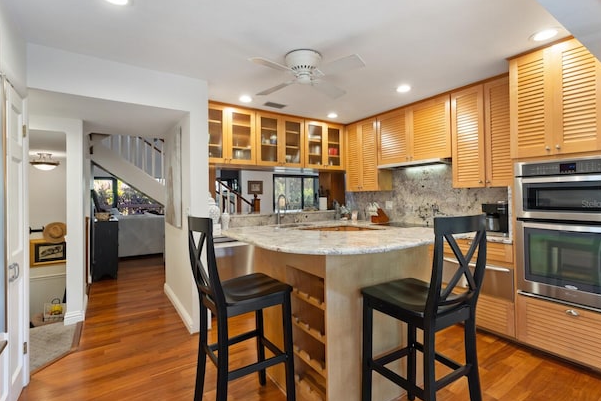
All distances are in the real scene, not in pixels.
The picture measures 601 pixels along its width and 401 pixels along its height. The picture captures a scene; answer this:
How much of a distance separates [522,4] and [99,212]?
20.0 feet

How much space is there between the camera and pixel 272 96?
11.1 feet

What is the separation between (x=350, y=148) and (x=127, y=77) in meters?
3.03

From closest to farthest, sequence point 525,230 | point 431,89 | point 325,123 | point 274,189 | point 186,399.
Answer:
point 186,399 → point 525,230 → point 431,89 → point 325,123 → point 274,189

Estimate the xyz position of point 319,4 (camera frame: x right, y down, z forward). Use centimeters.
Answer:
(11, -115, 177)

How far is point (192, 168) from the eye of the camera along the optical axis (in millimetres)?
2852

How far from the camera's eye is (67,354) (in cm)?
244

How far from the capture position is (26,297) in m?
2.04

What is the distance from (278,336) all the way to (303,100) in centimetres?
256

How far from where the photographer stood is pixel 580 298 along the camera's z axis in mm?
2105

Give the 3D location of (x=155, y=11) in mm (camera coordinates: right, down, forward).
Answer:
(-878, -1144, 1836)

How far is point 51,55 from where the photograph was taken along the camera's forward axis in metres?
2.27

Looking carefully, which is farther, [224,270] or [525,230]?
[224,270]

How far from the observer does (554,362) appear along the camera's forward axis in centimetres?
226

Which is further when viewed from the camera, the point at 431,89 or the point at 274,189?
the point at 274,189

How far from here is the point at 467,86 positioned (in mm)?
3086

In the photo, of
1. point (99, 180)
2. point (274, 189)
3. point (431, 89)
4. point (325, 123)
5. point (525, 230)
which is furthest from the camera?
point (99, 180)

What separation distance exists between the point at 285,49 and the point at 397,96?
1.65 m

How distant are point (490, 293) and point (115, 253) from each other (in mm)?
5018

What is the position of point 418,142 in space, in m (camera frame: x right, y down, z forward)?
(1.40, -0.68, 3.55)

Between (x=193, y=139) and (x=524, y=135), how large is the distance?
111 inches

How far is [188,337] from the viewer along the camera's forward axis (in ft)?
8.95

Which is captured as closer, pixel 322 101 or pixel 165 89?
pixel 165 89
